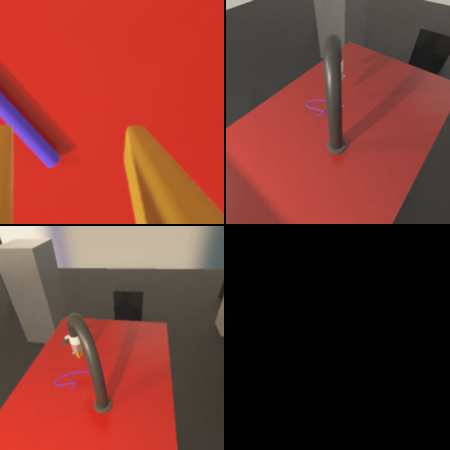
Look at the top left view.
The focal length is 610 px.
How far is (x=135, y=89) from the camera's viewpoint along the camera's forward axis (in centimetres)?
22.1

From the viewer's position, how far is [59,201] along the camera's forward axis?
0.241 metres

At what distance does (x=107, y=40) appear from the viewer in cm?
21.0

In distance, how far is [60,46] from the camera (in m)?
0.208

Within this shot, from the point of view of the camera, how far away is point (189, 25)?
0.212 m

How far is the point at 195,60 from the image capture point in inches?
8.64

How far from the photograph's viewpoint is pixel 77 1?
0.659 feet
